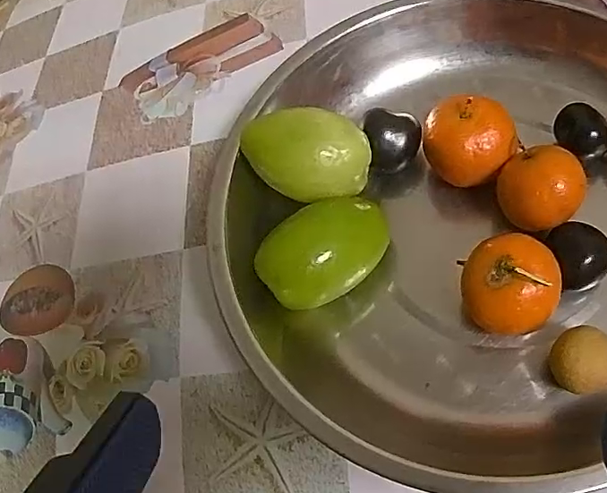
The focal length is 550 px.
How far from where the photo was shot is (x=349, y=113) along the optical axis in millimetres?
257

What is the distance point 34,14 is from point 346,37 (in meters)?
0.304

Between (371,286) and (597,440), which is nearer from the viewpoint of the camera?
(597,440)

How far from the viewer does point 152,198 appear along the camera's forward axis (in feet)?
0.882

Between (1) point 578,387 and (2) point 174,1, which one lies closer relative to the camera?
(1) point 578,387

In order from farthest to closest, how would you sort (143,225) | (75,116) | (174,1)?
1. (174,1)
2. (75,116)
3. (143,225)

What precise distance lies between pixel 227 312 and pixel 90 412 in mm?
89

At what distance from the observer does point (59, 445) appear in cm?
21.9

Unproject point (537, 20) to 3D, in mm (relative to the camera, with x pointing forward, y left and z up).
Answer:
(236, -112, 112)

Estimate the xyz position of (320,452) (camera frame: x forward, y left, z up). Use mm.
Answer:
(194, -5, -76)

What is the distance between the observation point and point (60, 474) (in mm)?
80

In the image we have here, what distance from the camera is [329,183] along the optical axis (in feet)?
0.695

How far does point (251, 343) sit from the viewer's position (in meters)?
0.186

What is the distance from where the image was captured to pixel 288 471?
0.631 ft

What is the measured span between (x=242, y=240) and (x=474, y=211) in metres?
0.097

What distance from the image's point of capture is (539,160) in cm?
19.1

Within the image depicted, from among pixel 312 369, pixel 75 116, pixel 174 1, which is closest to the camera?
pixel 312 369

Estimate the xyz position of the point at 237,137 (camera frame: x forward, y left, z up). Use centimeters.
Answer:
(23.1, 2.9, 4.6)

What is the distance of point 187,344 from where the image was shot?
8.92 inches

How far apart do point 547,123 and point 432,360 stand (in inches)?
4.90

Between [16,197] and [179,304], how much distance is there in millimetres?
143

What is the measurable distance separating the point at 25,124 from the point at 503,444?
0.332 m
